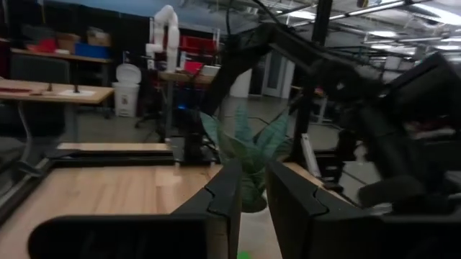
**Question:** I'm trying to aim at the white plant pot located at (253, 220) — tell me the sideways and up/down shift. Answer in inches. Reply in plain English.
**Answer:** The offset is 1.1 in to the right and 9.0 in down.

**Question:** Would the hand remain short of the white plant pot following a 20 in forward move along its axis?
**Answer:** no

